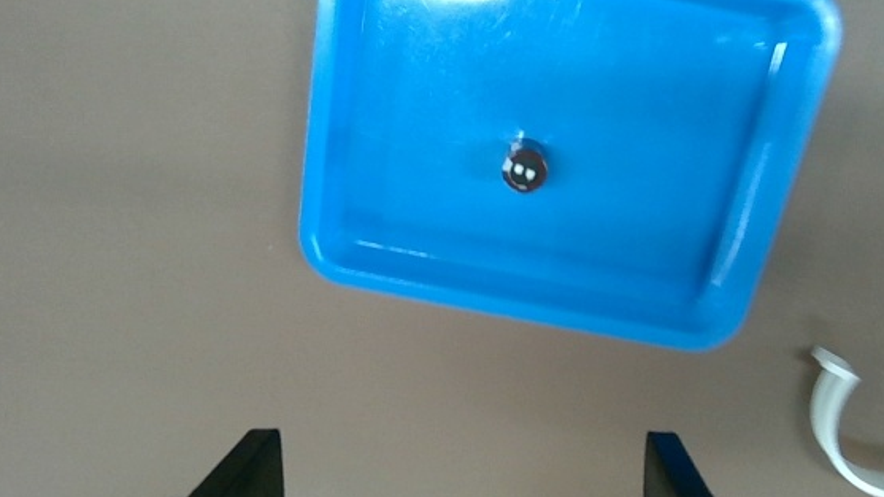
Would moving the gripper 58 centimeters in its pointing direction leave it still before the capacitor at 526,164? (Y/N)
N.
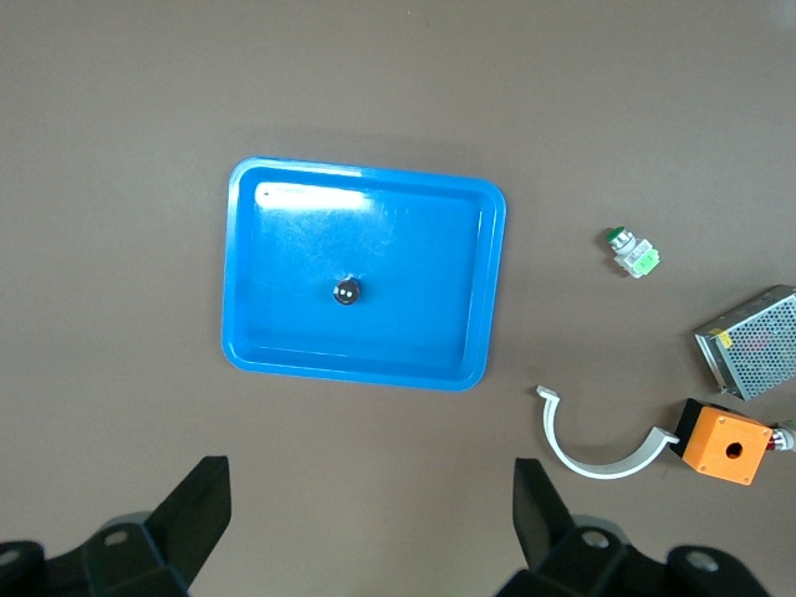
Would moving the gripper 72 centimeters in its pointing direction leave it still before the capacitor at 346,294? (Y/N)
N.
